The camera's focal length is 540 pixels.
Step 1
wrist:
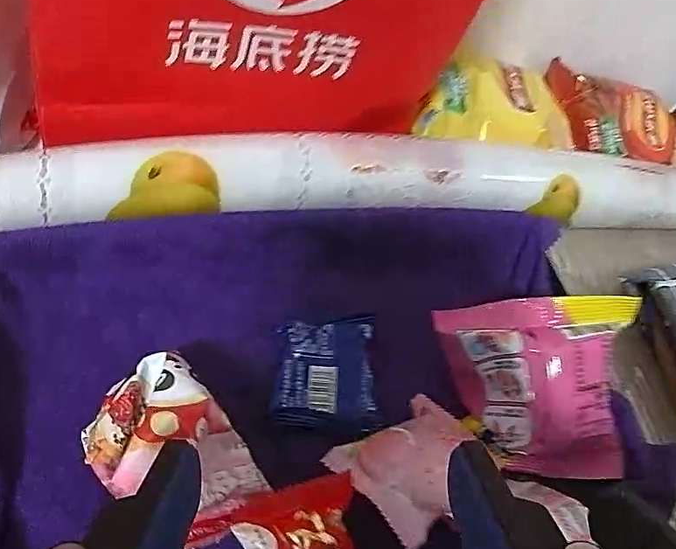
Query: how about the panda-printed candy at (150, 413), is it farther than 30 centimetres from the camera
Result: nope
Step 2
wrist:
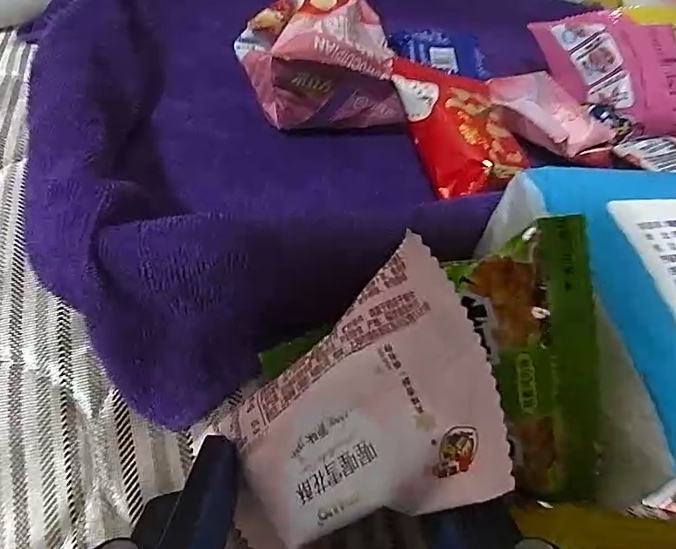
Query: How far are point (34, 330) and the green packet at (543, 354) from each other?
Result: about 13.9 centimetres
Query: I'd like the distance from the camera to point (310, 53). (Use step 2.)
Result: about 16.4 centimetres
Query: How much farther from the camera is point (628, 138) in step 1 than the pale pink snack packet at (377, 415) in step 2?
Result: 36.1 centimetres
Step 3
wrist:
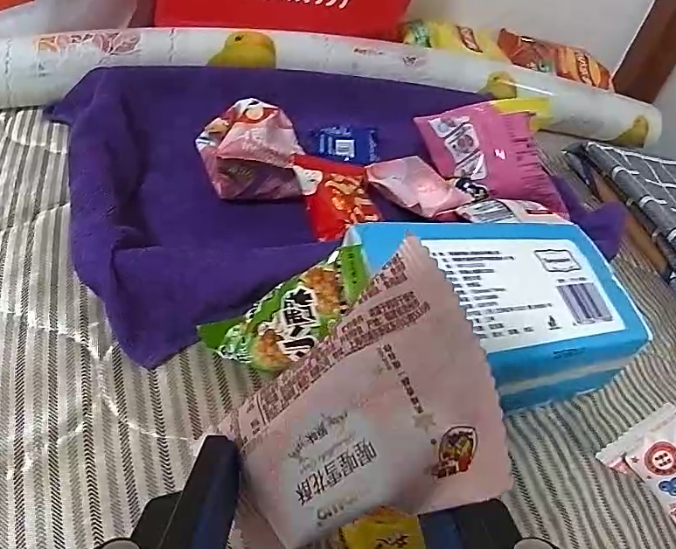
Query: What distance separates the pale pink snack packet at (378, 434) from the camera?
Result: about 9.2 centimetres
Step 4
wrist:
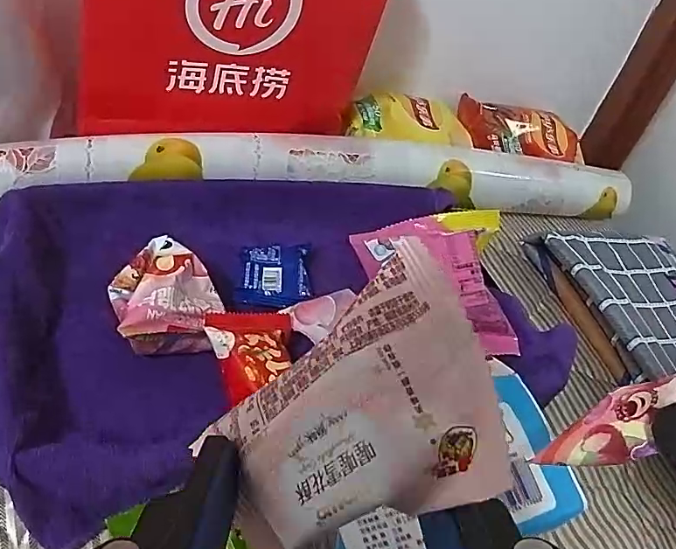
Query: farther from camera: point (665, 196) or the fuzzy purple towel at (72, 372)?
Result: point (665, 196)
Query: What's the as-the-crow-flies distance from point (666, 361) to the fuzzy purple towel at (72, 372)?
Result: about 44.9 centimetres
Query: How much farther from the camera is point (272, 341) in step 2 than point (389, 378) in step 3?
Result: 4.2 centimetres
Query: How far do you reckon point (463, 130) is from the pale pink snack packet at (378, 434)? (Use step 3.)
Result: about 31.7 centimetres
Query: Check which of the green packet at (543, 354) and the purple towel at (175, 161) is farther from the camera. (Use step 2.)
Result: the purple towel
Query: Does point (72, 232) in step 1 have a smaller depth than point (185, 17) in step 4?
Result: yep
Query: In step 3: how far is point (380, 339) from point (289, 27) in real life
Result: about 41.0 centimetres
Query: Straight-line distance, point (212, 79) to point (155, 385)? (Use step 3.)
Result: about 24.9 centimetres
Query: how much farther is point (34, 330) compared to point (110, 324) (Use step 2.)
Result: about 2.5 centimetres
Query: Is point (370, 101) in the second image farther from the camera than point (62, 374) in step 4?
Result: nope
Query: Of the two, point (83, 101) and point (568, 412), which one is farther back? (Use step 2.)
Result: point (83, 101)
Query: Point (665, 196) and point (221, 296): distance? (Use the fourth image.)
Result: about 65.0 centimetres
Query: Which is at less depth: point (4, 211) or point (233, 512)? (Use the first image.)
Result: point (233, 512)
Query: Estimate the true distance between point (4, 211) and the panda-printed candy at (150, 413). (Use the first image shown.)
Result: about 11.5 centimetres
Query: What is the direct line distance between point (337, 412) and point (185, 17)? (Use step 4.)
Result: about 33.8 centimetres
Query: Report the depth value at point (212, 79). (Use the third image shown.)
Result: about 38.0 centimetres
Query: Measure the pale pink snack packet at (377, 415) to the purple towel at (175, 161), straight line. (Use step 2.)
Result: about 13.3 centimetres
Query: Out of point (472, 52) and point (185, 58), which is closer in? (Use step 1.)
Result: point (185, 58)
